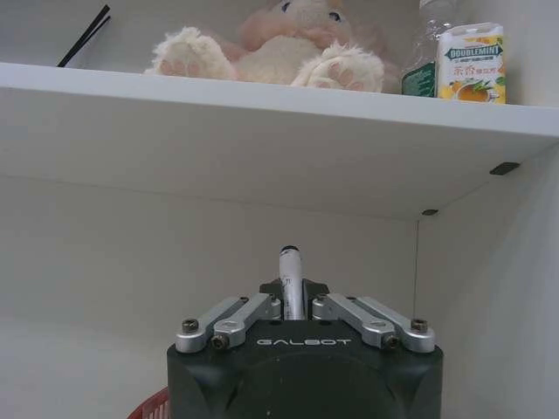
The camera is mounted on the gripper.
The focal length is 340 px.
camera to the spot at pixel (71, 224) distance pls
Use centimeters.
Answer:
44.2
Tell me if the spot at pixel (256, 264) is nearer to the camera than 20 cm.
Answer:
No.
Camera distance of the spot at pixel (215, 209)? Use centimeters.
Answer:
43.6
Let me check the distance from the spot at pixel (256, 264) to the spot at pixel (449, 337). Use centimeters.
Answer:
21.8
Tell which is farther away: the spot at pixel (449, 337) or the spot at pixel (542, 151).
Answer:
spot at pixel (449, 337)
Of the two, the spot at pixel (416, 156) and the spot at pixel (339, 278), which one is farther back?
Answer:
spot at pixel (339, 278)
